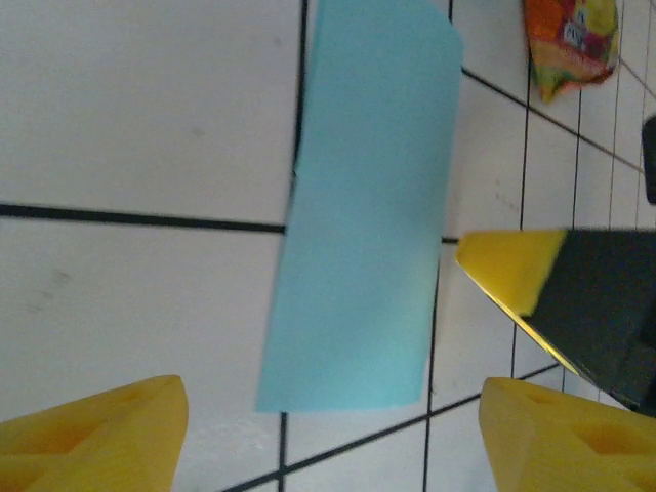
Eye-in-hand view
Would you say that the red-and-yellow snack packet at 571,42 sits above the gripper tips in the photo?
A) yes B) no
A)

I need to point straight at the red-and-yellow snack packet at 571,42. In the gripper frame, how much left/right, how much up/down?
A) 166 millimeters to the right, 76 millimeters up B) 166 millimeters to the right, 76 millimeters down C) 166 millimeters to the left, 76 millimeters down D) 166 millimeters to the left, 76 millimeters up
A)

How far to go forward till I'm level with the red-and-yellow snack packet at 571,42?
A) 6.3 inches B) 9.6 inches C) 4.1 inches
B)

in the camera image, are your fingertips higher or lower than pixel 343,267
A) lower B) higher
A)

